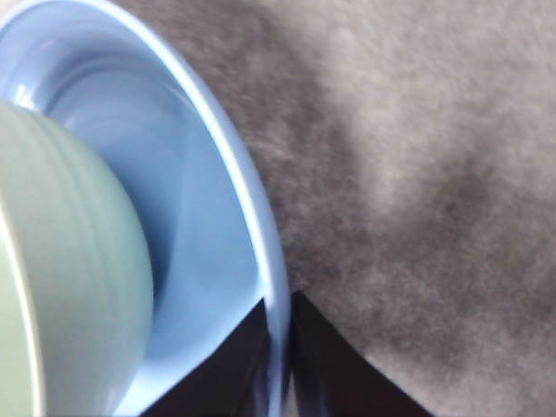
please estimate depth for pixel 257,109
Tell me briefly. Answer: The depth at pixel 257,109 is 12.3 centimetres.
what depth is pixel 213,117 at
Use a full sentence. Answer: From where the picture was taken, pixel 213,117 is about 10.3 centimetres away.
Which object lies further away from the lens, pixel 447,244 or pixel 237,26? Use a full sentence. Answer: Of pixel 447,244 and pixel 237,26, the more distant from the viewpoint is pixel 237,26.
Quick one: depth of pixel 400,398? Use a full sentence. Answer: From where the picture was taken, pixel 400,398 is about 7.1 centimetres away.
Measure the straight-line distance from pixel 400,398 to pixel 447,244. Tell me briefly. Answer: The distance of pixel 400,398 from pixel 447,244 is about 4.1 centimetres.
